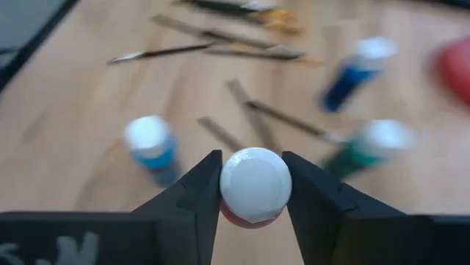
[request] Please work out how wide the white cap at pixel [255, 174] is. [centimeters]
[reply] 2.6 cm
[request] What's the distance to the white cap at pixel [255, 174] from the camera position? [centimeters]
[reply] 8.6 cm
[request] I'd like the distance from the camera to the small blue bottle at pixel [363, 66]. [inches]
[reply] 9.7 in
